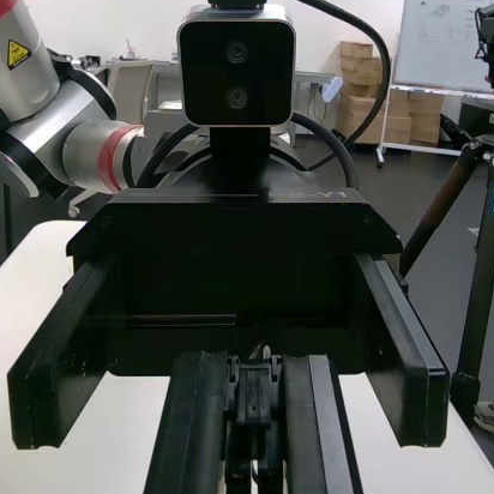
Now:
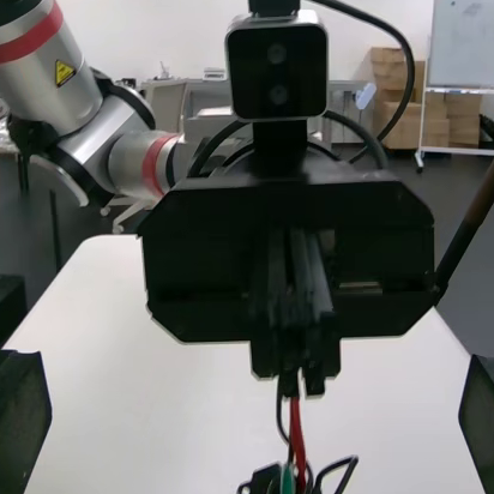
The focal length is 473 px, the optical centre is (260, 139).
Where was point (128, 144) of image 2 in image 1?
[85, 134]
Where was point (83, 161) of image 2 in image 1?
[35, 149]
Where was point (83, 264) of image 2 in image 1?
[34, 251]
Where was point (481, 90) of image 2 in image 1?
[443, 91]
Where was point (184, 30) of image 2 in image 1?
[153, 10]
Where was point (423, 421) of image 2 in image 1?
[374, 423]
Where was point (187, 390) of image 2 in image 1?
[138, 387]
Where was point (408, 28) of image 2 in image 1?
[377, 24]
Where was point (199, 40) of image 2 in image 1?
[168, 21]
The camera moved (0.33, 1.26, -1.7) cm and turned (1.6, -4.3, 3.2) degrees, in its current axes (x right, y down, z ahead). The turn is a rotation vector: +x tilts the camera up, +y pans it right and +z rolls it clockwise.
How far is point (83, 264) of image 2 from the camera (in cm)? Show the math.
In image 1: (34, 251)
Lens distortion: small
Without the rotation = (34, 251) rotated by (-1.6, 4.3, -3.2) degrees = (81, 272)
Disparity in y = 272 - 264 = 8 px, too small to triangulate
Depth ≈ 102.2 cm
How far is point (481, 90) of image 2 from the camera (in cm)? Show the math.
In image 1: (443, 91)
Lens distortion: small
Without the rotation = (443, 91) rotated by (-1.6, 4.3, -3.2) degrees = (482, 92)
Disparity in y = 92 - 90 = 2 px, too small to triangulate
Depth ≈ 429.5 cm
